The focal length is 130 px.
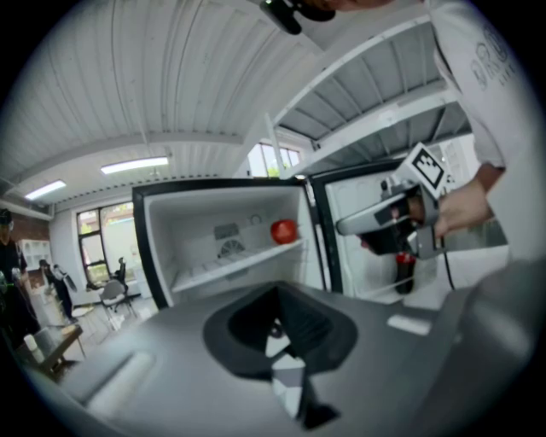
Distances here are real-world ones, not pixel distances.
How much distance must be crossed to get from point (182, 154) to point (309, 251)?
10.000 feet

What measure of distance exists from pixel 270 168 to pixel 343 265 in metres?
4.97

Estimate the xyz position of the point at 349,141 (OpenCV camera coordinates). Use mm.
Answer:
(333, -347, 481)

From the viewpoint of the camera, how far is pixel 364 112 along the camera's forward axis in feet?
2.48

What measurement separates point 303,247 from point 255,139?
2321 millimetres

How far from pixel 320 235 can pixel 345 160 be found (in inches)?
24.47

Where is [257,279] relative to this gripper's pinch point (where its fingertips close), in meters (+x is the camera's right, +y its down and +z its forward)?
(-0.076, 0.182, 0.354)

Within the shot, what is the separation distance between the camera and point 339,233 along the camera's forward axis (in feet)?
0.59

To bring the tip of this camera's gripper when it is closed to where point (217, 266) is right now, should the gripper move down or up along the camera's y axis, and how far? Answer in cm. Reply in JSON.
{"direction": "down", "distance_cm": 5.9}

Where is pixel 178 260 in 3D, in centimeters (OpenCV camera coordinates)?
(-28.2, 12.4, 31.6)

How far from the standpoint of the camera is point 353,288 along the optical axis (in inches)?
10.95

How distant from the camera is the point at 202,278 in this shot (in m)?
0.21

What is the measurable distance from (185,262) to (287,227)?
0.32 meters

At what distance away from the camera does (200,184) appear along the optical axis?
0.691 feet

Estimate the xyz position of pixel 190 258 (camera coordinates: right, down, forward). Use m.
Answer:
(-0.256, 0.121, 0.341)

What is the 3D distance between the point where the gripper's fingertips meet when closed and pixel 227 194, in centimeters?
20.4

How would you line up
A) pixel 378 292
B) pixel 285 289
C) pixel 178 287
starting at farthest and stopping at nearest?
pixel 378 292
pixel 178 287
pixel 285 289

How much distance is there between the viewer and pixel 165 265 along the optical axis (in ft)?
0.59

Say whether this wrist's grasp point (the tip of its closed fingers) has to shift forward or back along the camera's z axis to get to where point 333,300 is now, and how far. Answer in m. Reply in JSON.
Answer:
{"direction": "back", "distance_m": 0.044}

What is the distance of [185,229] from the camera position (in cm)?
34.4

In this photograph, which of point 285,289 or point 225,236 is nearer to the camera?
point 285,289

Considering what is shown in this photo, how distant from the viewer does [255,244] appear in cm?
47.9

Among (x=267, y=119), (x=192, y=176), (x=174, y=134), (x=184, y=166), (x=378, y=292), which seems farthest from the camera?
(x=192, y=176)

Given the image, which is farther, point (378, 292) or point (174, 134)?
point (174, 134)

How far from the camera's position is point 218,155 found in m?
2.67

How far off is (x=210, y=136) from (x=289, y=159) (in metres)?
3.36
